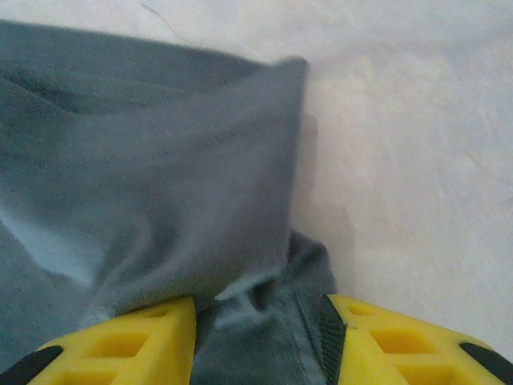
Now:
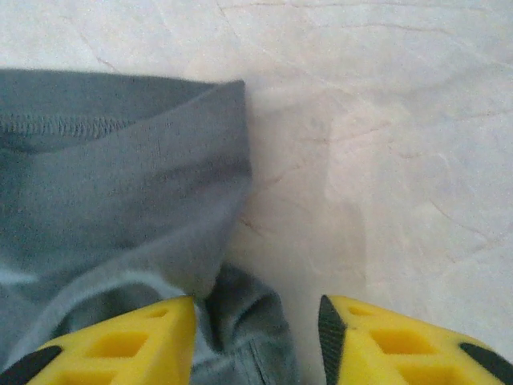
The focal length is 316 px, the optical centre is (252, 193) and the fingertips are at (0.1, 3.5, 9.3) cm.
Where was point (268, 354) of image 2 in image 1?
[311, 300]
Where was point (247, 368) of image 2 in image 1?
[289, 317]
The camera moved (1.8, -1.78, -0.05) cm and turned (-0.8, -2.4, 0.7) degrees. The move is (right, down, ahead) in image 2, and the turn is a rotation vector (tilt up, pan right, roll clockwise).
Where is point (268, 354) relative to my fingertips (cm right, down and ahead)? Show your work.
Same point in image 1: (311, 300)
Lens distortion: small
Corrected for the turn = (311, 300) rotated by (0.8, 2.4, -0.7) degrees = (326, 295)
Shift in y = 295 - 354 = -59 px
Pixels from centre = 295 - 193 = 102 px
Depth = (focal length * move down - pixels from centre * move ahead) / shift = (316 * (-1.78) - 102 * (-0.05)) / (-59) = (-562.48 - (-5.1)) / (-59) = -557.38 / (-59) = 9.4 cm
Right of the camera = (x - centre x) * depth / focal length = (268 - 252) * 9.4 / 316 = 0.5 cm
Down from the camera = (y - centre y) * depth / focal length = (354 - 193) * 9.4 / 316 = 4.8 cm
From the fingertips = (right, down, depth) - fingertips = (0.5, 4.8, 9.4) - (0.1, 3.5, 9.3) = (0.4, 1.3, 0.1) cm
Between the fingers? maybe
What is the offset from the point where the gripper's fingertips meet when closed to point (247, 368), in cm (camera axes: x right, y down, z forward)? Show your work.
Same point in image 1: (289, 317)
Lens distortion: small
Corrected for the turn = (289, 317) rotated by (0.8, 2.4, -0.7) degrees = (304, 312)
Shift in x = 304 - 247 = 57 px
Pixels from centre = 304 - 252 = 52 px
Depth = (focal length * move right - pixels from centre * move ahead) / shift = (316 * 1.8 - 52 * (-0.05)) / 57 = (568.8 - (-2.6)) / 57 = 571.4 / 57 = 10.0 cm
Right of the camera = (x - centre x) * depth / focal length = (247 - 252) * 10.0 / 316 = -0.2 cm
Down from the camera = (y - centre y) * depth / focal length = (368 - 193) * 10.0 / 316 = 5.5 cm
From the fingertips = (right, down, depth) - fingertips = (-0.2, 5.5, 10.0) - (0.1, 3.5, 9.3) = (-0.3, 2.0, 0.7) cm
Between the fingers? no
